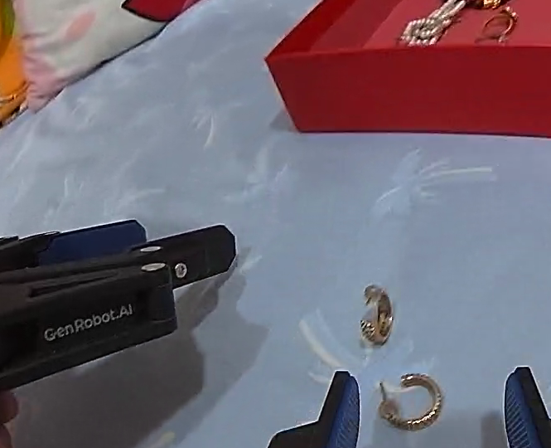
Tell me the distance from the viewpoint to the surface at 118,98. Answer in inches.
Depth: 18.3 inches.
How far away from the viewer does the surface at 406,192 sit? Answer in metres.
Depth: 0.212 metres.
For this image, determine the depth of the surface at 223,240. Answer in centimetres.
Around 20.4 centimetres.
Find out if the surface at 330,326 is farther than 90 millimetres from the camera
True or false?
true
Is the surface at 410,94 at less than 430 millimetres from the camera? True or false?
true
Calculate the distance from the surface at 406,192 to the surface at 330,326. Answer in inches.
~2.8 inches
